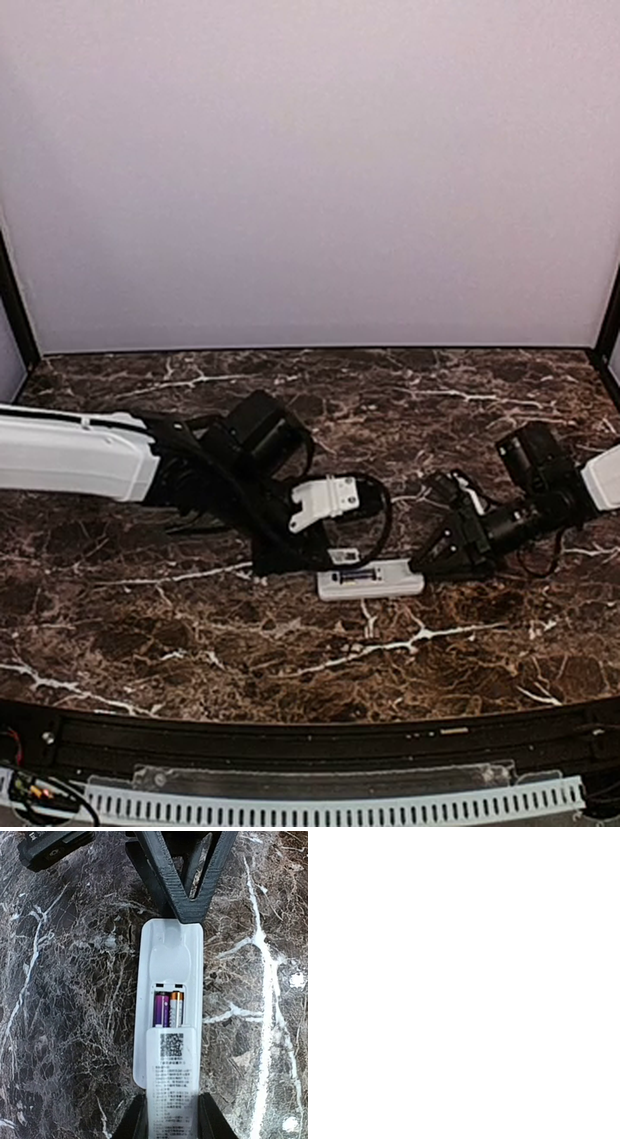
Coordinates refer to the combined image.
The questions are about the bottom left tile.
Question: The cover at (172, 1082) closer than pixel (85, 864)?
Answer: Yes

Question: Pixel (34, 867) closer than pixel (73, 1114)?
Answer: Yes

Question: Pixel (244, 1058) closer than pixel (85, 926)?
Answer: Yes

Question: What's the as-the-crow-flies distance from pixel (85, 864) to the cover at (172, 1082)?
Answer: 241 mm

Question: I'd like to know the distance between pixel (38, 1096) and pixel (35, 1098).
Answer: 6 mm

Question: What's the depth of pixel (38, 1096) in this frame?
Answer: 174 mm

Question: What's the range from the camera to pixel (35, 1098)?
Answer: 174 mm

